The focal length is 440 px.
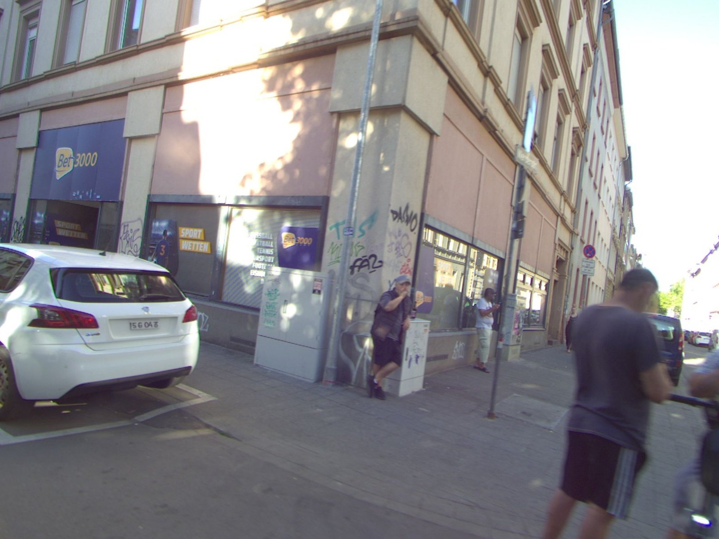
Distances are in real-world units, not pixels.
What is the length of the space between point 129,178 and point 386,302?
7.29 metres

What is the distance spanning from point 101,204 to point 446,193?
8104mm

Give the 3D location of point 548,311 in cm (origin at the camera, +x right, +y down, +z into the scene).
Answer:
(732, 156, 1696)

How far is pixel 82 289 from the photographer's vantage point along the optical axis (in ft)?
12.8

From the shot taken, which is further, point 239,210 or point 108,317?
point 239,210

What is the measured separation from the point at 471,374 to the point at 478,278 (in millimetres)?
2342

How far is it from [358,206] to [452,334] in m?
3.47

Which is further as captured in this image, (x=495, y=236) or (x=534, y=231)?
(x=534, y=231)

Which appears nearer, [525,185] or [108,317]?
[108,317]

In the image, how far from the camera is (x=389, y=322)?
19.3 feet

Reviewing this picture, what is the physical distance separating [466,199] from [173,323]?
6.06m

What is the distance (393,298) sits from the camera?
5981mm

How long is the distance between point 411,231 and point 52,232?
10657 mm

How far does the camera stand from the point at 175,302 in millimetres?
4572

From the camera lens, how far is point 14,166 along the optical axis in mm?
13359

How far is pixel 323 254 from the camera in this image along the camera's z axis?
22.3 feet

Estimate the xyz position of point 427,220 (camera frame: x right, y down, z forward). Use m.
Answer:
(1.12, -0.77, 7.25)

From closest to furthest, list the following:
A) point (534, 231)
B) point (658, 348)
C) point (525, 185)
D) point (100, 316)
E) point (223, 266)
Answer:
1. point (658, 348)
2. point (100, 316)
3. point (525, 185)
4. point (223, 266)
5. point (534, 231)

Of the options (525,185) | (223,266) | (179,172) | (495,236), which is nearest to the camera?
(525,185)

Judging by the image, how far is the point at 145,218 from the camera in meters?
9.58

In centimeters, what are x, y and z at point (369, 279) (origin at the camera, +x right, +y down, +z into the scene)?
(14, 14, 643)

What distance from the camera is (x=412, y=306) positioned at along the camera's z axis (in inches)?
245

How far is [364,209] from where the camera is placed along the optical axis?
259 inches
